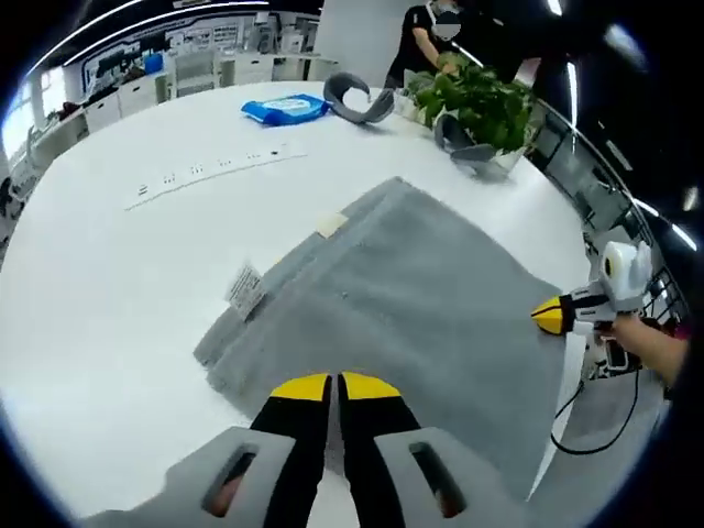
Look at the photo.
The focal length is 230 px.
Q1. Find the distance between the grey terry towel seen at (418, 297) and the camera.
1. 11.4cm
2. 21.2cm
A1. 2

Q2. Estimate the distance that separates the grey terry towel seen at (418, 297) and the spot at (158, 173).
1. 38.5cm
2. 22.9cm
3. 13.6cm
4. 8.1cm
A2. 1

Q3. Tell me how far into the scene the spot at (271, 241) sits, measured from the camera.
1. 38.3cm
2. 21.6cm
A3. 2

Q4. Which is nearer to the camera, would you say: the spot at (244, 385) or the spot at (158, 173)?
1. the spot at (244, 385)
2. the spot at (158, 173)
A4. 1

Q5. distance camera the spot at (538, 245)
1. 70.6cm
2. 36.3cm
3. 267.5cm
4. 137.4cm
A5. 2

Q6. what is distance of the spot at (160, 285) to the camera
1. 16.1cm
2. 34.5cm
A6. 1

